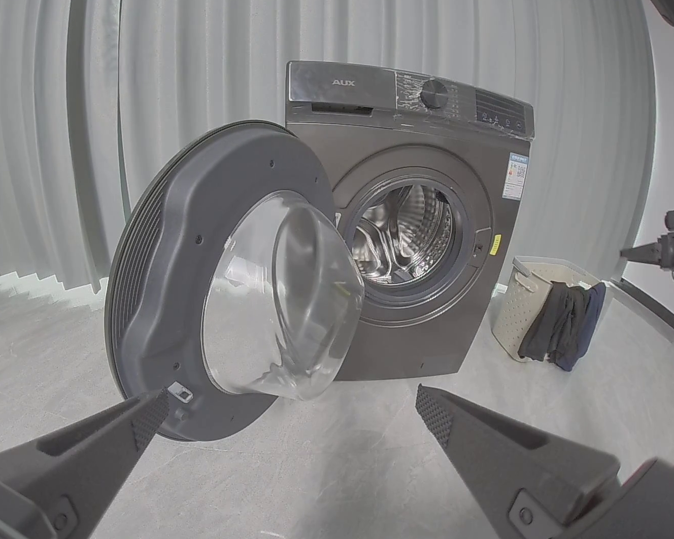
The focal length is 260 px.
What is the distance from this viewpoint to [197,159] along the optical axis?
197mm

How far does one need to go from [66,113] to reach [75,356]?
3.112 feet

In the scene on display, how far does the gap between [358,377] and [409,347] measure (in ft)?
0.59

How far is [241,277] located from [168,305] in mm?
73

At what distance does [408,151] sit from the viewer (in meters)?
0.53

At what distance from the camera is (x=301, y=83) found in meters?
0.43

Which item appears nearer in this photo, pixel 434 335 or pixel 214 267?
pixel 214 267

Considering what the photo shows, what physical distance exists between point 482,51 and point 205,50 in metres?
1.19

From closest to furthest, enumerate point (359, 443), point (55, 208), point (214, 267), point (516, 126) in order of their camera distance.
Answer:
point (214, 267), point (516, 126), point (359, 443), point (55, 208)

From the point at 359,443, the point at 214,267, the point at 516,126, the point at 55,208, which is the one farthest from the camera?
the point at 55,208

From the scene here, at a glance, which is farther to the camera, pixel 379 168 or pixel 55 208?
pixel 55 208

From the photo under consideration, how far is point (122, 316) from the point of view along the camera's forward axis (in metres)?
0.17

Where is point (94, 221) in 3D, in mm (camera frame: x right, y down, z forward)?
(-1067, -210, 856)

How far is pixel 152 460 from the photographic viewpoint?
453mm

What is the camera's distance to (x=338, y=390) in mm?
774

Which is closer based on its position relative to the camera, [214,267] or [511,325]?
[214,267]

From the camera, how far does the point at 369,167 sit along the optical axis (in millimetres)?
532

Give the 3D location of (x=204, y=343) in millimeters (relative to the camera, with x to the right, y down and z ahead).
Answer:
(-130, 76, 237)

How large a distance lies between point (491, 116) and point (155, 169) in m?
1.13

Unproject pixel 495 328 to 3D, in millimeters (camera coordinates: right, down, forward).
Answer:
(696, 258, 1086)

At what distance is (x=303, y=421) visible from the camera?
0.66 meters

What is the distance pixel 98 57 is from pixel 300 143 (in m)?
1.12

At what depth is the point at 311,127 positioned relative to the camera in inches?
18.73
